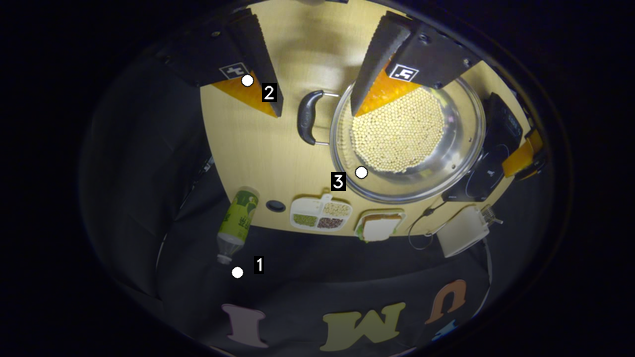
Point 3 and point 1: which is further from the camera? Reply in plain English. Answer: The farther one is point 1.
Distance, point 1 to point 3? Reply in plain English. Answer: It comes to 0.609 m.
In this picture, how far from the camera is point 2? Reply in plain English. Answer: It's about 0.078 m away.
